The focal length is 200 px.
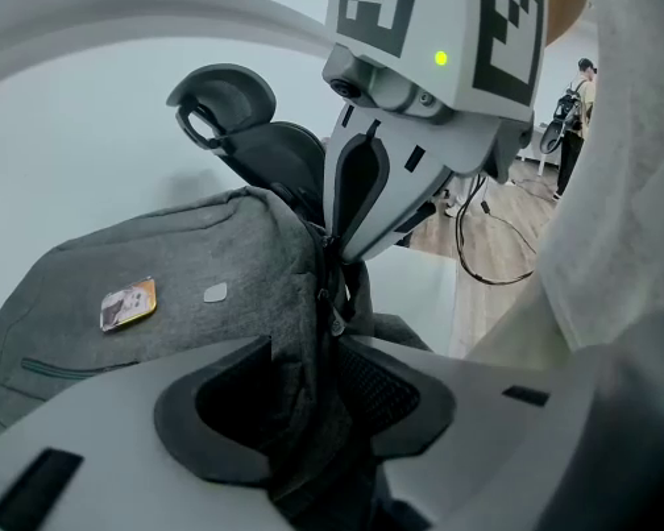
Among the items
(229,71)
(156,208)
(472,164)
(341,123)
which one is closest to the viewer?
(472,164)

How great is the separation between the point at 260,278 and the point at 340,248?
0.063 metres

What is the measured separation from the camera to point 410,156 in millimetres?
87

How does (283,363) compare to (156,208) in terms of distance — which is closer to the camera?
(283,363)

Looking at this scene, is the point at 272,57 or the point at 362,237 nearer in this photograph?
the point at 362,237

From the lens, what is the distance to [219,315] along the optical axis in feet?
0.431

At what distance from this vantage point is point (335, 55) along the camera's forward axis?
6.9 centimetres

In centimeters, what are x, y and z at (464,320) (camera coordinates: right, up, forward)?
(69.6, -30.1, 97.0)

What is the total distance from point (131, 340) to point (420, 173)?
0.245m

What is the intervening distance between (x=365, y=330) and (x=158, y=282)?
0.188 metres

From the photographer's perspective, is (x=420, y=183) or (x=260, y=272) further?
(x=260, y=272)

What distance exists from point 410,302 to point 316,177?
12.67 inches

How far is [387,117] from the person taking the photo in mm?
88

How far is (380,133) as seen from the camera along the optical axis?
97mm

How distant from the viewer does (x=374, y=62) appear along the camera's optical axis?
59 millimetres

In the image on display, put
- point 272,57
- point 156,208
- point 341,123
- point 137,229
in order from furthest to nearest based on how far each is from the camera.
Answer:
1. point 272,57
2. point 156,208
3. point 137,229
4. point 341,123

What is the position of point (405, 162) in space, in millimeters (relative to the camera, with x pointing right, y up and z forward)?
(38, 51, 91)

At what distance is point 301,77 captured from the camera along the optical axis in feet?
2.896

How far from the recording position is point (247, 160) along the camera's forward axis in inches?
16.51

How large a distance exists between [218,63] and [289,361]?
0.422 meters

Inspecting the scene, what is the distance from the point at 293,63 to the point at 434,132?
1.341 metres

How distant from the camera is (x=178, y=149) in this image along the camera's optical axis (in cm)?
49.1

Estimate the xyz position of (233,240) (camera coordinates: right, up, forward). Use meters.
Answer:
(-0.088, 0.021, 0.164)
